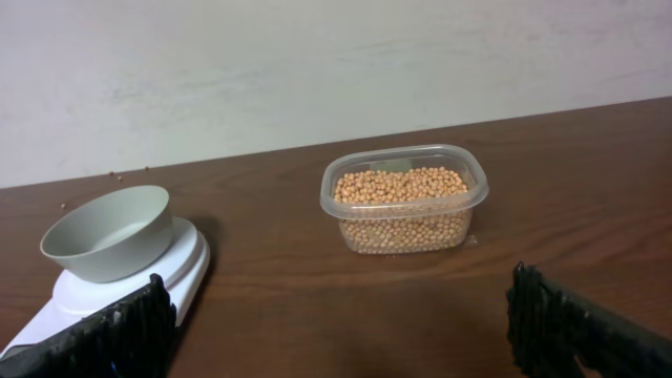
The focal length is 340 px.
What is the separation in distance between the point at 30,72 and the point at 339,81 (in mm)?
522

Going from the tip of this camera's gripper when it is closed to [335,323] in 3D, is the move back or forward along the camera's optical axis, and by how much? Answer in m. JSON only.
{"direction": "forward", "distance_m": 0.196}

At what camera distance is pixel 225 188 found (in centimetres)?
54.7

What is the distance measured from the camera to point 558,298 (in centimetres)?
7.3

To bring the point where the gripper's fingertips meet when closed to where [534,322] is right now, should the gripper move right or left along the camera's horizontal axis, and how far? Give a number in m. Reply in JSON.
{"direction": "right", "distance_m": 0.046}

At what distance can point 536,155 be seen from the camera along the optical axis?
0.469 meters

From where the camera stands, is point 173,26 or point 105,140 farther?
point 105,140

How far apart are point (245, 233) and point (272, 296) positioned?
121mm

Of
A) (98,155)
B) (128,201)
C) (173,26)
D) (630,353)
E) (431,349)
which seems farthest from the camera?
(98,155)

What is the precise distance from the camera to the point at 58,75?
1.872ft

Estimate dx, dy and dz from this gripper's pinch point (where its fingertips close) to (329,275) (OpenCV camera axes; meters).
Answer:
(-0.003, 0.053, 0.246)

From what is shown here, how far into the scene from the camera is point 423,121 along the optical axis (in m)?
0.599

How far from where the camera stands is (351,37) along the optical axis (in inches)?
20.90

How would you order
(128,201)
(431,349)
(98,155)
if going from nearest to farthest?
(431,349), (128,201), (98,155)

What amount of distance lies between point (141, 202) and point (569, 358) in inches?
16.56

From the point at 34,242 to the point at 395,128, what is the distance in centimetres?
59.9

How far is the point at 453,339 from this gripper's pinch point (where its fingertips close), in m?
0.207

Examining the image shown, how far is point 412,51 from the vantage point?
0.540 m

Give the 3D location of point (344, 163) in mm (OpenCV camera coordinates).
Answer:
(14, -28, 390)

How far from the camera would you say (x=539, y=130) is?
20.82 inches

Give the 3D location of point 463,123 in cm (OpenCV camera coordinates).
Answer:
(23.1, -11.3, 59.9)

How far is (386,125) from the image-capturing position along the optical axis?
0.605m

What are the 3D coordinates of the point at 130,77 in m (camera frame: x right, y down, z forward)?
(-0.340, -0.186, 0.569)

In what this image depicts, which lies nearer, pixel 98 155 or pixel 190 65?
pixel 190 65

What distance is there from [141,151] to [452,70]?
1.890 feet

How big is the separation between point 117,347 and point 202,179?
54.7 cm
